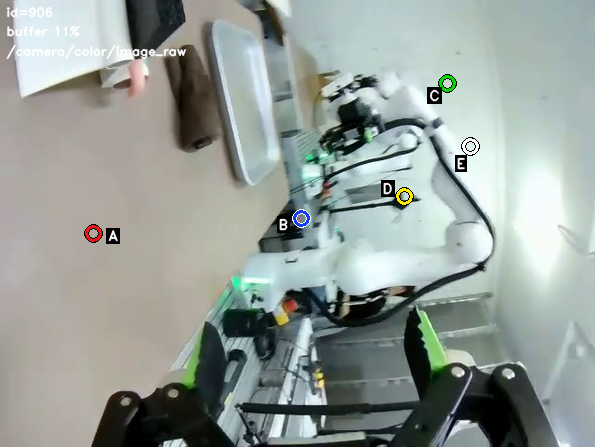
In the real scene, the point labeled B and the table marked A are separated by 6.6 feet, point to point.
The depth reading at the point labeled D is 8.9 feet.
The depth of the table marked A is 1.0 feet.
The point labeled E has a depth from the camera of 11.4 feet.
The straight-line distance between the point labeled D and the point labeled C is 5.8 feet.
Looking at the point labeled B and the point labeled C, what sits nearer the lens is the point labeled B.
